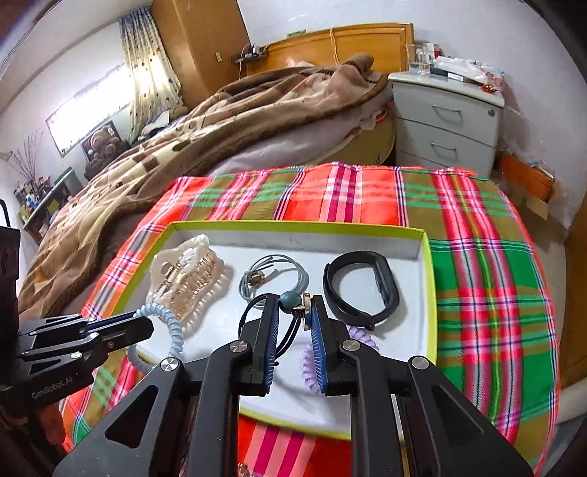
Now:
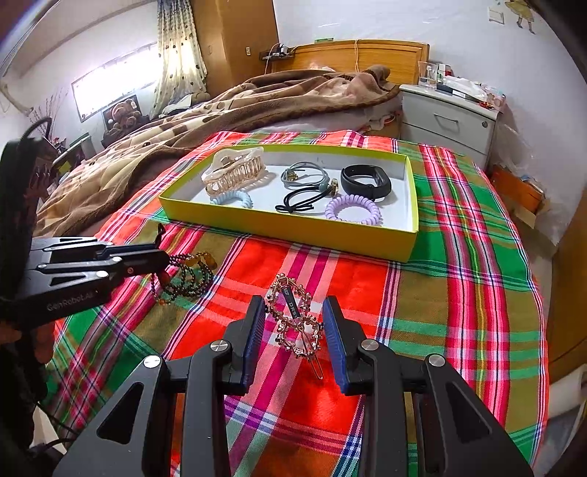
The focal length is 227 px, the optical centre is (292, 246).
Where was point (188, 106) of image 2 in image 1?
[166, 124]
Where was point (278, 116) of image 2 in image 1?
[249, 139]
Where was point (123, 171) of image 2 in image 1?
[96, 226]
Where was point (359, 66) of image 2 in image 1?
[339, 57]
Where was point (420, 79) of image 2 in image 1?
[411, 64]
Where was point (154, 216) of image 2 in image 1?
hidden
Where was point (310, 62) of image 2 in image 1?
[285, 58]
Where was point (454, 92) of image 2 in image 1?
[449, 75]
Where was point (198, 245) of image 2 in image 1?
hidden
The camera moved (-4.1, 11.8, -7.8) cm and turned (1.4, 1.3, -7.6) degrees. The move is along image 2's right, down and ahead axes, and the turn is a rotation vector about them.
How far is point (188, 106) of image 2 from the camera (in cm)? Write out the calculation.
Same point in image 1: (166, 124)
Lens distortion: too large to triangulate
Depth ≈ 185.5 cm
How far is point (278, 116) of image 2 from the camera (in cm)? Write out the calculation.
Same point in image 1: (249, 139)
Lens distortion: too large to triangulate
Depth ≈ 57.2 cm
